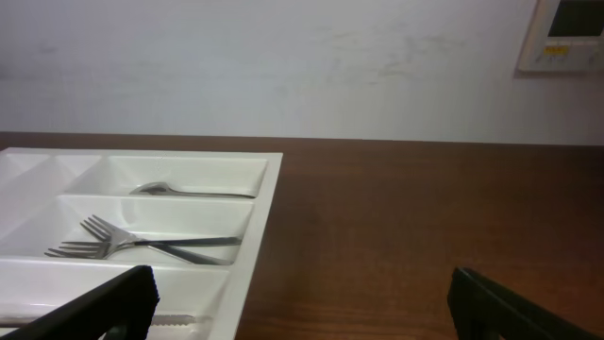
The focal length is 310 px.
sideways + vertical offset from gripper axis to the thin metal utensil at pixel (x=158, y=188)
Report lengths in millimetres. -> left 207 millimetres and down 139 millimetres
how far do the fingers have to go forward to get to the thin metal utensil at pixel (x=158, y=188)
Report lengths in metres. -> about 0.318 metres
